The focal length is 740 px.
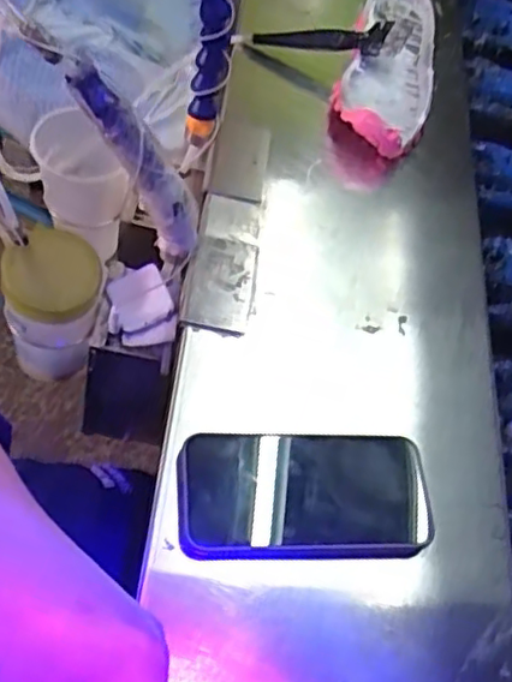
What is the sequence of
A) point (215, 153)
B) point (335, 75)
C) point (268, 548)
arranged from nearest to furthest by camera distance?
point (268, 548), point (215, 153), point (335, 75)

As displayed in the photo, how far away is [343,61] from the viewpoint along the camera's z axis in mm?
751

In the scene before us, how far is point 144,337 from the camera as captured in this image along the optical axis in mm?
592

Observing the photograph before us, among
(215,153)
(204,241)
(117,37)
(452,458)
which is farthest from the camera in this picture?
(117,37)

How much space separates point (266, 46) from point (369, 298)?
0.32 m

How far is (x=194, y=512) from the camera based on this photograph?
46.3 centimetres

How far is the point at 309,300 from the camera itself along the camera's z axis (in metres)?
0.59

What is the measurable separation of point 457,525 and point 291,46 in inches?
19.92

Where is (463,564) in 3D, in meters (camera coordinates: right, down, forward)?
(0.137, 0.149, 0.481)

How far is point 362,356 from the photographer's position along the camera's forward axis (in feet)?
1.87

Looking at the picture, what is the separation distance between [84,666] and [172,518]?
0.20 metres

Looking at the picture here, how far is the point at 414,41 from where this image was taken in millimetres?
797

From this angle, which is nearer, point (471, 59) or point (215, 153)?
point (215, 153)

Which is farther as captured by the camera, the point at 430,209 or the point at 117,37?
the point at 117,37

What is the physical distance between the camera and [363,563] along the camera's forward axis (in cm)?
47.9

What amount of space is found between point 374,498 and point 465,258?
251 millimetres

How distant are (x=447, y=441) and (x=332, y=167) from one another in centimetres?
29.7

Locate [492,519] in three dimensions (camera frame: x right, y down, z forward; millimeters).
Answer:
(163, 123, 502)

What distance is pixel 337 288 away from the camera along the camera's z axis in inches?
23.79

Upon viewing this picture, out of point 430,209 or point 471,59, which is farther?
point 471,59

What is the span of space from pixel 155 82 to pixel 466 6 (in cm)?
41.4

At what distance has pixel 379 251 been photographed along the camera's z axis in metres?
0.64

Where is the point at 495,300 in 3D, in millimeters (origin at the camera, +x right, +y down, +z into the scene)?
(227, -37, 698)
